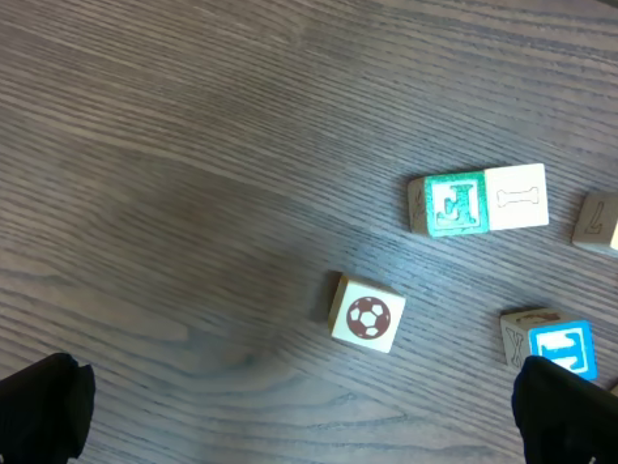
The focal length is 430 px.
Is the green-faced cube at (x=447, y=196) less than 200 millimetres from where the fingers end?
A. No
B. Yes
B

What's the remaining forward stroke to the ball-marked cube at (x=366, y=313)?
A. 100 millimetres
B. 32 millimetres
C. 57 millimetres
A

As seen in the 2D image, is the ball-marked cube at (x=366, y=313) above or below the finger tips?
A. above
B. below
A

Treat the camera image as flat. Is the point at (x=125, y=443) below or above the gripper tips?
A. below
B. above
A

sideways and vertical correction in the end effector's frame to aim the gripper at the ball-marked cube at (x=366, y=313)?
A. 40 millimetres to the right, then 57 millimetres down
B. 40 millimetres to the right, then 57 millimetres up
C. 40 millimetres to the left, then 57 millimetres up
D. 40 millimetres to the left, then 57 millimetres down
A

